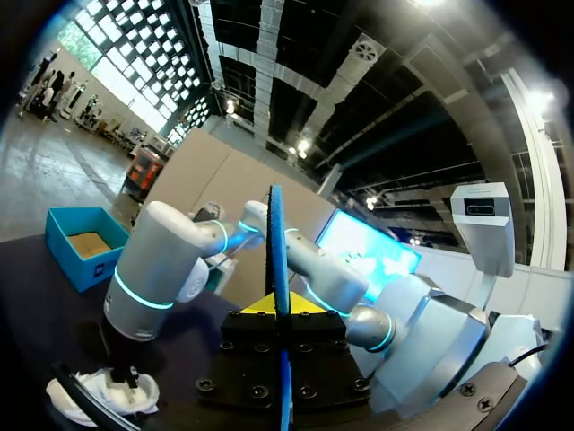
Point (431, 224) has a depth from the camera of 19 feet.
In camera coordinates, point (372, 142) has a depth of 16 feet.
Seen from the camera, point (231, 191) lies at a depth of 8 feet.
Point (181, 188) appears at a camera distance of 8 feet.
